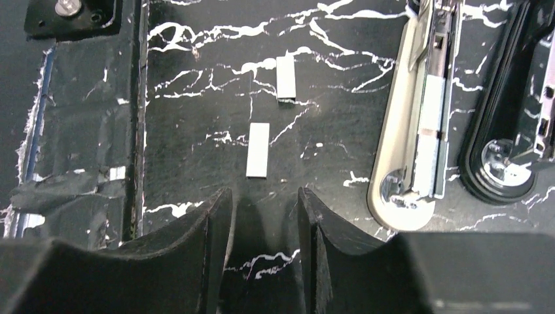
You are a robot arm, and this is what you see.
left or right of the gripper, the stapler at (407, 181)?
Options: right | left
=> right
